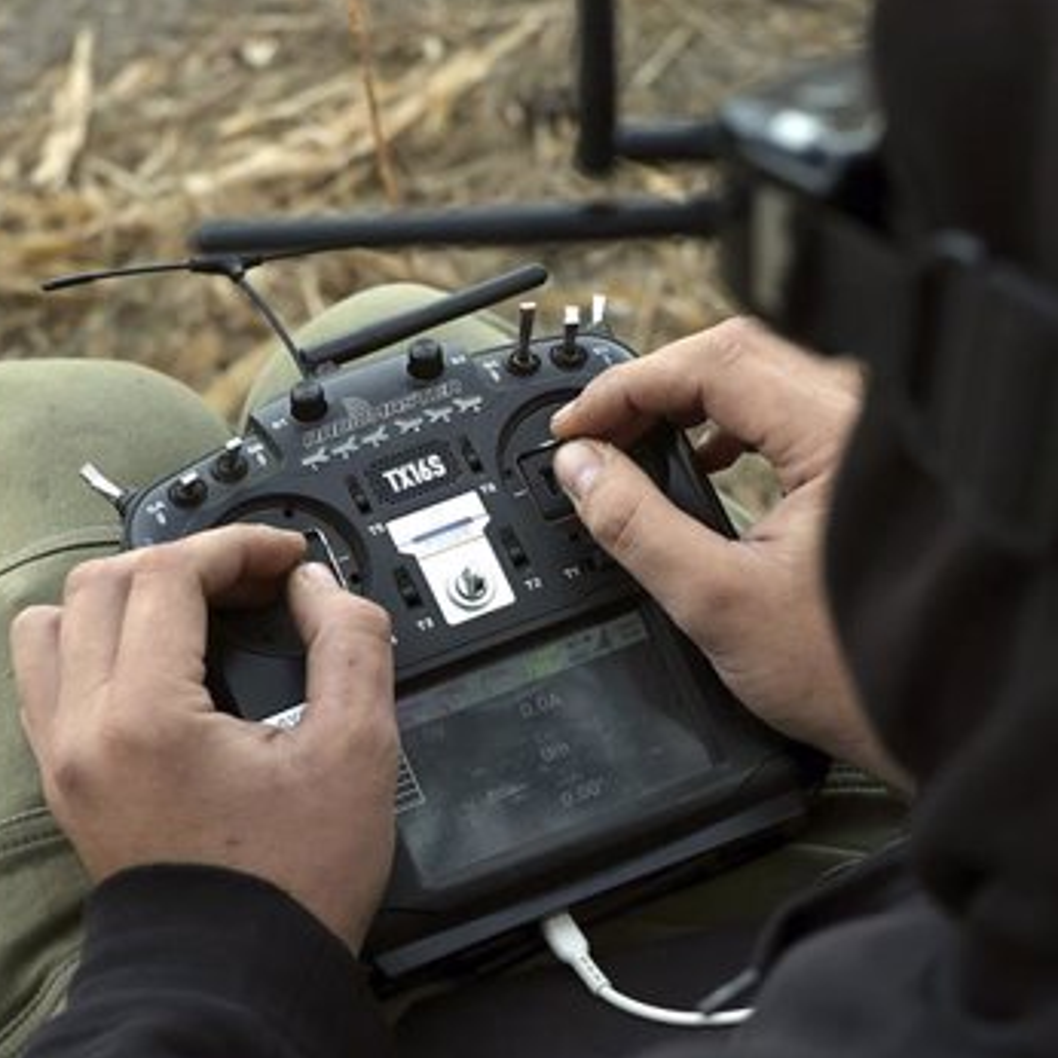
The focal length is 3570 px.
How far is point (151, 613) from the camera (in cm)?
103.4
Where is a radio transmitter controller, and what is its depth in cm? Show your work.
Location: (487, 637)
Edge pixels: (322, 374), (646, 882)
Size in pixels = sqrt((646 - 322)^2 + (882 - 374)^2) = 603 px
Physical size: about 18.1 cm
Distance = focal length * physical size / size in pixels = 3570 * 18.1 / 603 = 107.2 cm
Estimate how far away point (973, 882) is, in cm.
79.0
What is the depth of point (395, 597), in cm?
108.5
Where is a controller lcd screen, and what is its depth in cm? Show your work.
Location: (542, 747)
Edge pixels: (402, 811), (677, 686)
Size in pixels = sqrt((677 - 402)^2 + (811 - 686)^2) = 302 px
Physical size: about 8.9 cm
Distance = focal length * physical size / size in pixels = 3570 * 8.9 / 302 = 105.2 cm
